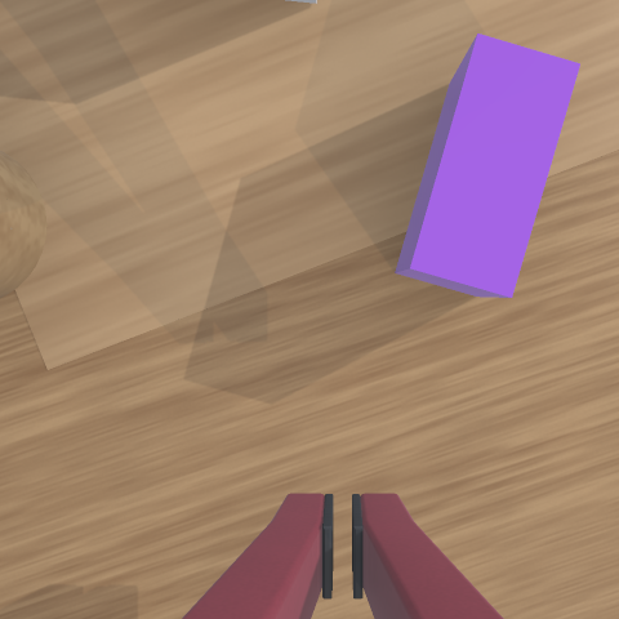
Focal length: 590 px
Relative to the jaws and in their own frame, the block @ (488, 168) is 0.04m right, 0.09m up and 0.01m forward.
In the comparison of point (533, 368) and point (36, 495), the gripper's nearest is point (533, 368).
In the gripper's forward direction, the gap from the tips to point (392, 315) measures 0.04m.
To center on point (392, 315), the arm must translate right.
